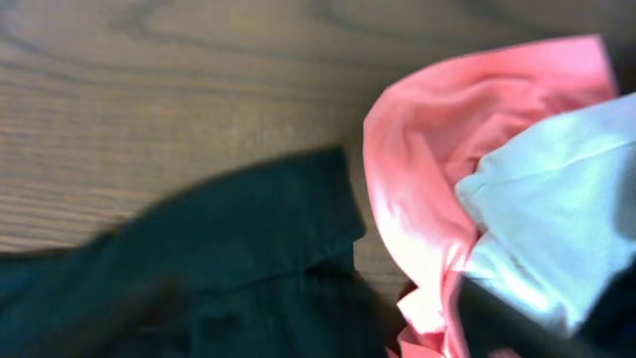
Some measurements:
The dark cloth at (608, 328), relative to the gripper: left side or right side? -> right
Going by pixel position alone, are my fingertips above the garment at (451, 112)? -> No.
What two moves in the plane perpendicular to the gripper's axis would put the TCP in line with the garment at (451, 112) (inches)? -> right: 3.1, then up: 1.1
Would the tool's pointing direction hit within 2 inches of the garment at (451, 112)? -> No.
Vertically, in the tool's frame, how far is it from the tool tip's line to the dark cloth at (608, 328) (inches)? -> down: 1.5
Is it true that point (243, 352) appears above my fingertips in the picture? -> No.
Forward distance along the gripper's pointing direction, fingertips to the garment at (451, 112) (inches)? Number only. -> 4.4
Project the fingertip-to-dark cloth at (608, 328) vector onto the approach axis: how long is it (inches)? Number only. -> 0.9
